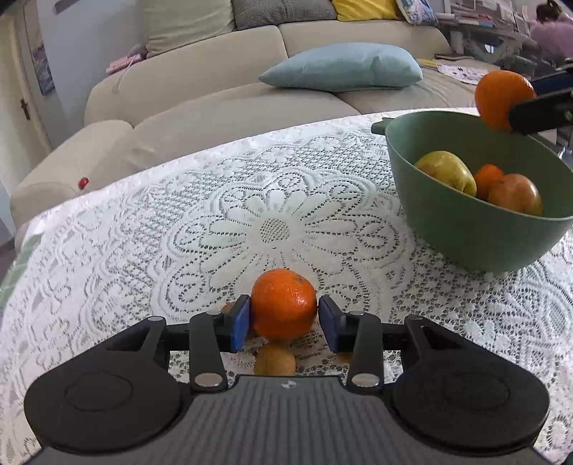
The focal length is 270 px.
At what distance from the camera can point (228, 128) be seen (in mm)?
523

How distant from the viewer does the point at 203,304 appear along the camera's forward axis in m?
0.20

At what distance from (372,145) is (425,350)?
358 millimetres

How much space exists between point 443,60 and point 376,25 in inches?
15.11

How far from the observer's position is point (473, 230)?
137mm

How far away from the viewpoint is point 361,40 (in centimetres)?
97.8

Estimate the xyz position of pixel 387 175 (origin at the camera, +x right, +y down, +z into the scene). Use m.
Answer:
(0.120, -0.076, 0.300)

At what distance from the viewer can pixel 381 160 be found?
33.0 cm

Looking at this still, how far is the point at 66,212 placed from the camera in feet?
1.31

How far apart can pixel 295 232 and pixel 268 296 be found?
0.11 m

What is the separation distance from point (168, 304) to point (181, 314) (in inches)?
0.74

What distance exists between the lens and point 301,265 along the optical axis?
0.22 meters

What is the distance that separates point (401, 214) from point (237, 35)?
1.14m

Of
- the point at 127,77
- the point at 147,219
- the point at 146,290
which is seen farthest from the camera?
the point at 127,77

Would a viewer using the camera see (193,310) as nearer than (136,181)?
Yes

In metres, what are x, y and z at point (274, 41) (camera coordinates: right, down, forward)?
(-0.058, -0.869, 0.942)

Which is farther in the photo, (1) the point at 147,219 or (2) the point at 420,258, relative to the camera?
(1) the point at 147,219

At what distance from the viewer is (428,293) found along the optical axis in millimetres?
177

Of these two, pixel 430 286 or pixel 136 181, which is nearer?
pixel 430 286

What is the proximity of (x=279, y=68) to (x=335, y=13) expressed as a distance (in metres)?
0.72

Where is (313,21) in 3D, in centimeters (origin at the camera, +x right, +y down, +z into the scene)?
(11.9, -101.4, 93.7)

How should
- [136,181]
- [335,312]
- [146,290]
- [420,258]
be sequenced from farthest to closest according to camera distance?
[136,181] > [146,290] > [420,258] > [335,312]

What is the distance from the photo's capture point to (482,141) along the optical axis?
23.0cm
